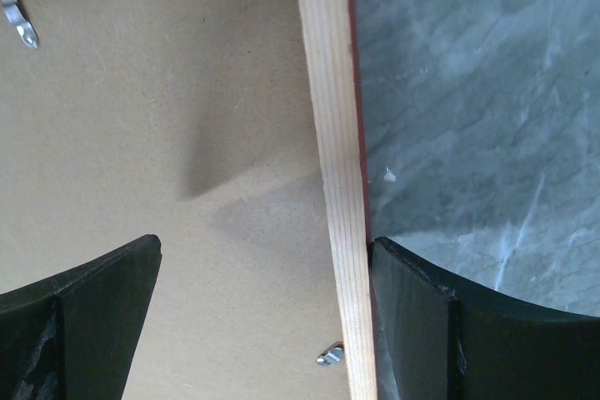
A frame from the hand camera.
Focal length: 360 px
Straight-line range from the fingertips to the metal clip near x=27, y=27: 13.9cm.
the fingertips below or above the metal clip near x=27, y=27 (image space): Below.
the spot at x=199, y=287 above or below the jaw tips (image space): Below.
